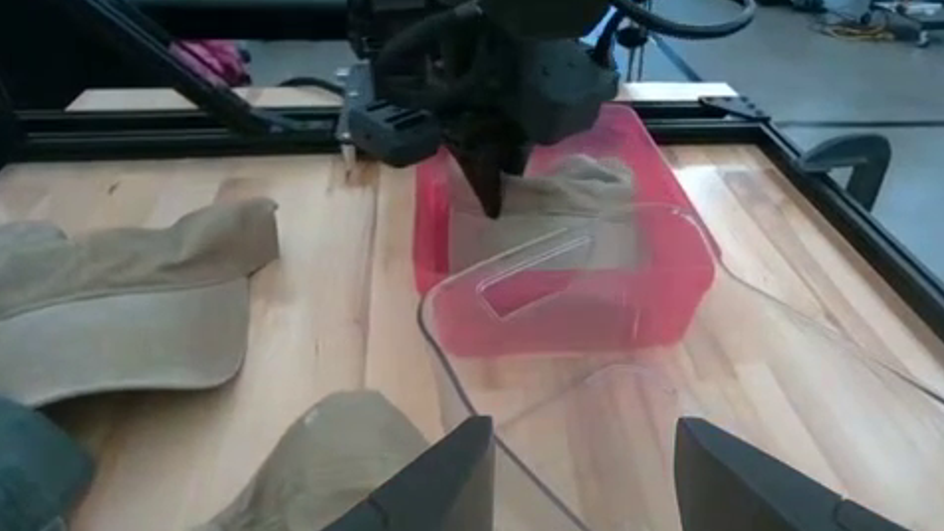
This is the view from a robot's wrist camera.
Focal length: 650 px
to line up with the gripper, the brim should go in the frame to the right.
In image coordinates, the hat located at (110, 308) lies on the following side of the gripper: left.
